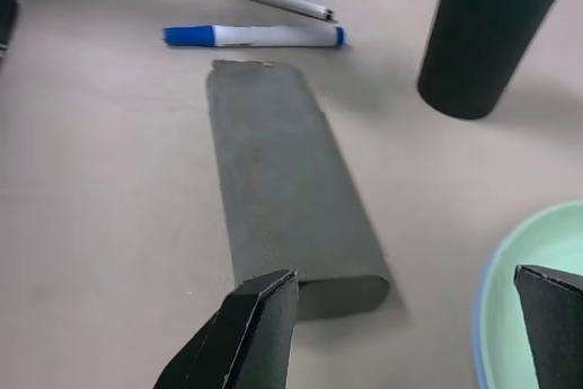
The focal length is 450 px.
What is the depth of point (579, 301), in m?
0.078
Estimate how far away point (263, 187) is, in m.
0.188
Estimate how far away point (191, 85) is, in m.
0.269
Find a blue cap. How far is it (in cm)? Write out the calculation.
Location: (201, 35)
Opposite edges: (164, 36), (214, 36)
Size in pixels = 214 - 164 = 50 px
Physical size ≈ 3.2 cm
Depth = focal length × physical size / size in pixels = 450 × 3.2 / 50 = 28.8 cm
